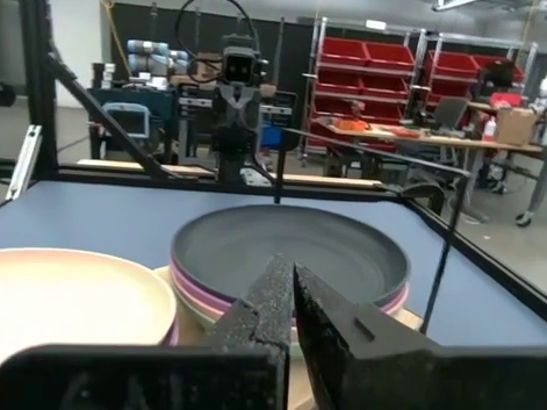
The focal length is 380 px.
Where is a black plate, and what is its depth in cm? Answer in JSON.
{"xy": [228, 242], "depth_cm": 34.5}
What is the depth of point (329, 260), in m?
0.332
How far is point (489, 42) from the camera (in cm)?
427.5
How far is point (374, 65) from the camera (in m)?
4.070
